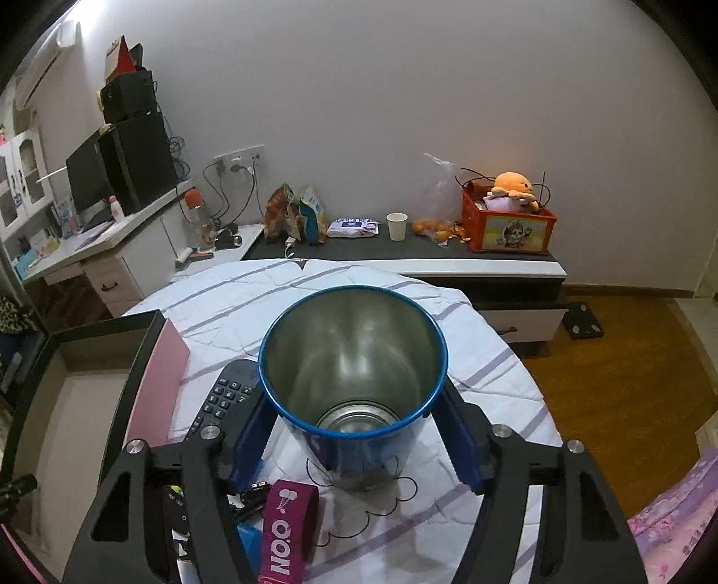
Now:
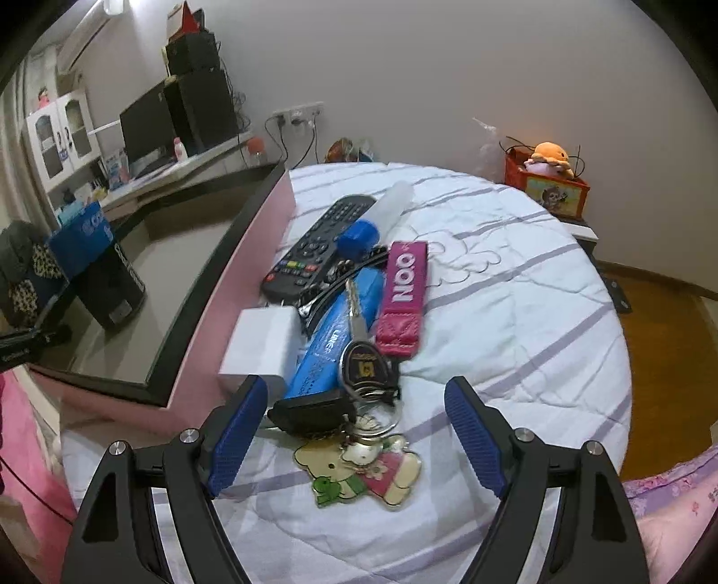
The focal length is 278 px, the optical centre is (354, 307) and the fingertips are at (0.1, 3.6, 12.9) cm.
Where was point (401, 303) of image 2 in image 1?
[280, 574]
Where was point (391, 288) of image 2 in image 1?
[269, 556]
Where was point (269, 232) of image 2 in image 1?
[157, 410]
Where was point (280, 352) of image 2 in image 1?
out of view
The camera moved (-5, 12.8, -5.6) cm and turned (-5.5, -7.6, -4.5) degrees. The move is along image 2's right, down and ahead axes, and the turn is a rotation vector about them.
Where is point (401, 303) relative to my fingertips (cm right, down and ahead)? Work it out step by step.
In image 1: (280, 574)
Lens distortion: too large to triangulate
Estimated depth ~ 16.2 cm
Right of the camera = (x - centre x) * depth / focal length = (401 - 354) * 16.2 / 278 = 2.7 cm
Down from the camera = (y - centre y) * depth / focal length = (303 - 307) * 16.2 / 278 = -0.2 cm
From the fingertips = (right, down, depth) - fingertips = (2.7, -0.2, 16.2) - (0.1, 3.6, 12.9) = (2.6, -3.8, 3.3) cm
Would the fingertips close on that exact spot? no
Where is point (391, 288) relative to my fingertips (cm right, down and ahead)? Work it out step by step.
In image 1: (269, 556)
Lens distortion: too large to triangulate
Estimated depth ~ 16.9 cm
Right of the camera = (x - centre x) * depth / focal length = (391 - 354) * 16.9 / 278 = 2.2 cm
Down from the camera = (y - centre y) * depth / focal length = (288 - 307) * 16.9 / 278 = -1.2 cm
From the fingertips = (right, down, depth) - fingertips = (2.2, -1.2, 16.9) - (0.1, 3.6, 12.9) = (2.1, -4.8, 4.0) cm
Would the fingertips close on that exact spot? no
